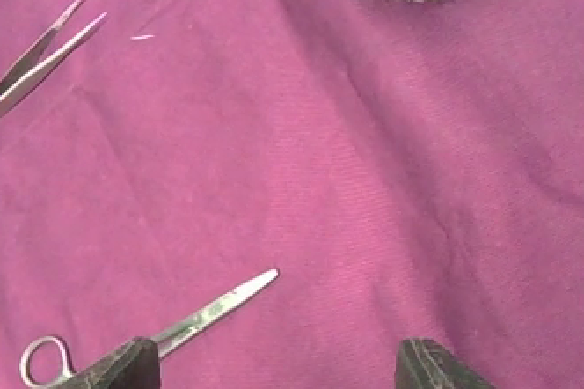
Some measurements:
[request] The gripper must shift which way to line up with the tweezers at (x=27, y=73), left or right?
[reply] Left
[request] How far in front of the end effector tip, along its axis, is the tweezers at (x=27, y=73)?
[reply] 8.2 inches
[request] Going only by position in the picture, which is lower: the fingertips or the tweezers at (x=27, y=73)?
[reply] The fingertips
